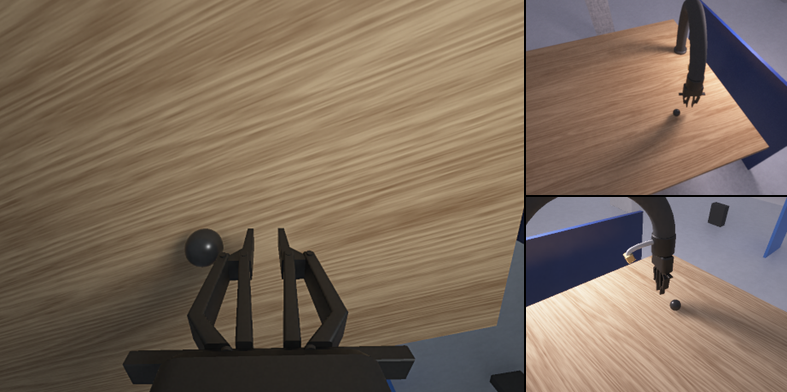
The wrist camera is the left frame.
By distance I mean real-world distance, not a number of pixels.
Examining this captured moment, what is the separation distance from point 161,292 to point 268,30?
317 mm

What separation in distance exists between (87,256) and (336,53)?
0.340m

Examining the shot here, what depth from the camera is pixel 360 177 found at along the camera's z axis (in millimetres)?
194

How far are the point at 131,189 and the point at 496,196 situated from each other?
37.9 cm

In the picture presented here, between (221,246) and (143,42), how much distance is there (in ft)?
0.604

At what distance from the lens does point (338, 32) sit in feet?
0.478

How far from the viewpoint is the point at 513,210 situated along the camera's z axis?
209 mm

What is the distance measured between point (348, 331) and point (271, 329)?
121 mm

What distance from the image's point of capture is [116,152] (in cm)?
18.6

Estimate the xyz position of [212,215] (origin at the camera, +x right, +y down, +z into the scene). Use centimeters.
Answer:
(-5.4, 2.2, 21.6)

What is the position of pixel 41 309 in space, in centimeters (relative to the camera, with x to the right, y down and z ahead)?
(-31.6, 16.2, 28.5)

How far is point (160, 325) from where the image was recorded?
0.983ft

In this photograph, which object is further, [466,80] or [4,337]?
[4,337]

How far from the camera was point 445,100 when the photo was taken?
0.539ft

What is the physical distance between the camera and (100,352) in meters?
0.334

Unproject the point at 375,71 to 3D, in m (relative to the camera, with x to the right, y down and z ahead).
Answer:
(0.091, -0.099, 0.156)

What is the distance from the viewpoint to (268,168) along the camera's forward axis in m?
0.192

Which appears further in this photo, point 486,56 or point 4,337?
point 4,337

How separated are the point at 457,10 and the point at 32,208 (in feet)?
1.380

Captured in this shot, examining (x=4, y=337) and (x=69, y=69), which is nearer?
(x=69, y=69)

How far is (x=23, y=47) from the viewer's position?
152mm
